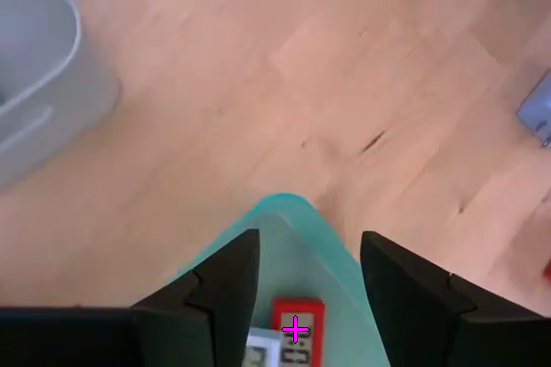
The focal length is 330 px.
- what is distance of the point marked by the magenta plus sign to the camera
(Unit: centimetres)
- The range from the camera to the point marked by the magenta plus sign is 21.9 cm.
